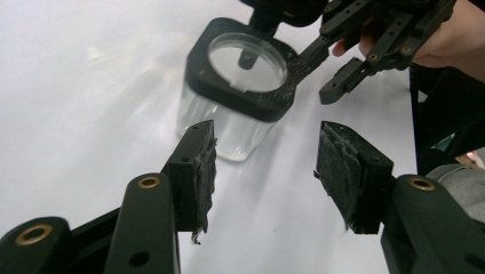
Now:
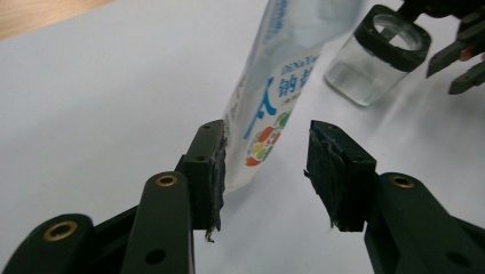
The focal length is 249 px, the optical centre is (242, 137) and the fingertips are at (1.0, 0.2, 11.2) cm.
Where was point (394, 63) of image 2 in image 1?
[254, 115]
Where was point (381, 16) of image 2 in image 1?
[227, 36]
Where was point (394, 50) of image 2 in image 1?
[245, 99]
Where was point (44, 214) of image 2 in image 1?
out of view
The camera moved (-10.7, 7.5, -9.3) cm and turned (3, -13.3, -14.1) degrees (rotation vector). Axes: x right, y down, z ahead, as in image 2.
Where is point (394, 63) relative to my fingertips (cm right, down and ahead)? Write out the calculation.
Same point in image 1: (254, 115)
Lens distortion: small
With the camera's turn undone = (254, 115) rotated by (-3, 13.3, 14.1) degrees = (317, 138)
Disparity in x = 317 - 394 = -77 px
Pixels from centre = 317 - 242 = 75 px
Depth = (focal length × move right - pixels from centre × move ahead) / disparity = (249 × (-10.7) - 75 × (-9.3)) / (-77) = (-2664.3 - (-697.5)) / (-77) = -1966.8 / (-77) = 25.5 cm
Right of the camera ≈ 15.7 cm
Down from the camera ≈ -7.7 cm
Offset = (right, down, depth) - fingertips = (15.7, -7.7, 25.5) - (1.0, 0.2, 11.2) = (14.7, -7.9, 14.3) cm
Between the fingers? no
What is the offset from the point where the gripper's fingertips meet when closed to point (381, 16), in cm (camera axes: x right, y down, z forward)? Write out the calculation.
Same point in image 1: (227, 36)
Lens distortion: small
With the camera's turn undone = (227, 36) rotated by (-3, 13.3, 14.1) degrees = (308, 55)
Disparity in x = 308 - 381 = -73 px
Pixels from centre = 308 - 242 = 66 px
Depth = (focal length × move right - pixels from centre × move ahead) / disparity = (249 × (-10.7) - 66 × (-9.3)) / (-73) = (-2664.3 - (-613.8)) / (-73) = -2050.5 / (-73) = 28.1 cm
Right of the camera ≈ 15.8 cm
Down from the camera ≈ -13.8 cm
Offset = (right, down, depth) - fingertips = (15.8, -13.8, 28.1) - (1.0, 0.2, 11.2) = (14.8, -14.0, 16.9) cm
Between the fingers? no
